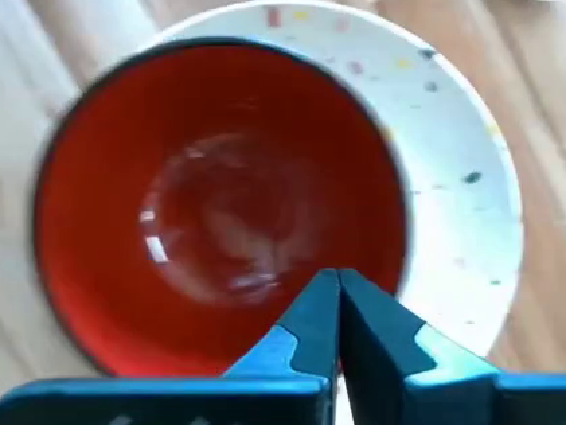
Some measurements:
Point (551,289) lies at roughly 19.9 centimeters from the camera.
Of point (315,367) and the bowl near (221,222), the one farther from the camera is the bowl near (221,222).
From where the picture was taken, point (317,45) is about 19.2 centimeters away.
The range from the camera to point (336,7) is 18.8 centimeters.
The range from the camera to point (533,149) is 19.4 centimeters.
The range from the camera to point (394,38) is 18.6 centimeters.
